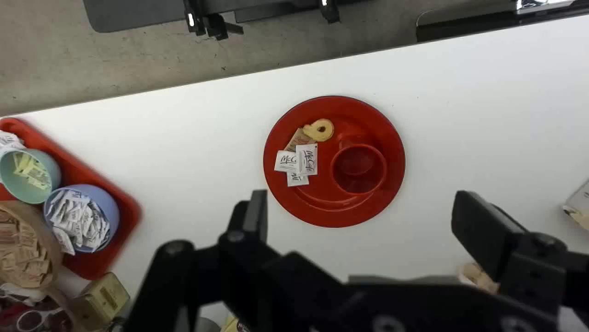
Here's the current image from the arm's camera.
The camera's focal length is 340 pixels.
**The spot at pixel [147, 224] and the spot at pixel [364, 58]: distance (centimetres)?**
57.8

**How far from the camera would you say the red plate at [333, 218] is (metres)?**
0.668

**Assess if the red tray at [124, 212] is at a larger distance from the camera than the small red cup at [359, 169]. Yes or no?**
Yes

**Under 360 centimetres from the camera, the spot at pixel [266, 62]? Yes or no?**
Yes

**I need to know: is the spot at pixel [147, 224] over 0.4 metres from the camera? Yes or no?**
Yes

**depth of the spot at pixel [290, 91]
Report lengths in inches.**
24.0

